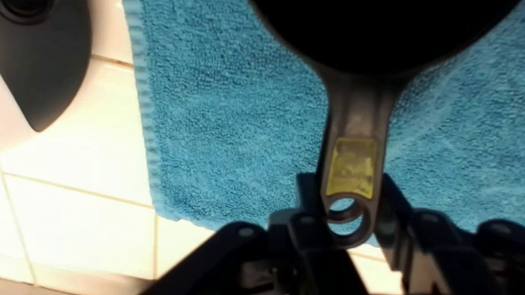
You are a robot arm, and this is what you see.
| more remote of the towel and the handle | The towel. |
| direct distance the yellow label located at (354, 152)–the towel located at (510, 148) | 12 centimetres. |
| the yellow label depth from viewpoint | 15 centimetres. |
